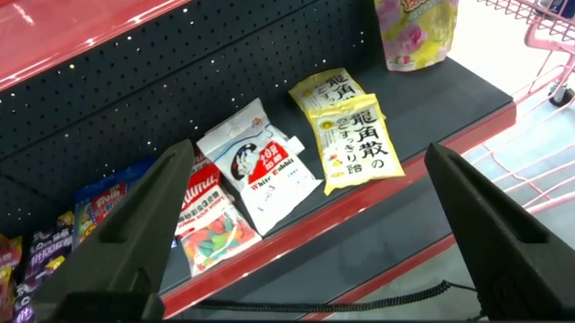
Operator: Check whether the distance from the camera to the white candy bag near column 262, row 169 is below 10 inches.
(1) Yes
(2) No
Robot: (2) No
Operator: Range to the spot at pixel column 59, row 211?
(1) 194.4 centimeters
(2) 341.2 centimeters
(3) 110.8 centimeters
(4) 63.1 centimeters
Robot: (4) 63.1 centimeters
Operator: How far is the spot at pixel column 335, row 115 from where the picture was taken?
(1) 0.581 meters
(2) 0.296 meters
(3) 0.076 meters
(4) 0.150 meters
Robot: (1) 0.581 meters
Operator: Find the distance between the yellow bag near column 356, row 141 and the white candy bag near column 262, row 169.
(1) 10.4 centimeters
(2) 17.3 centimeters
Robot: (2) 17.3 centimeters
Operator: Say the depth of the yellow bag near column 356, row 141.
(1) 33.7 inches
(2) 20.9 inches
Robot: (2) 20.9 inches
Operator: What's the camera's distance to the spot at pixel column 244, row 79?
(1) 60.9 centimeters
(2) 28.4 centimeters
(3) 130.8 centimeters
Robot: (1) 60.9 centimeters
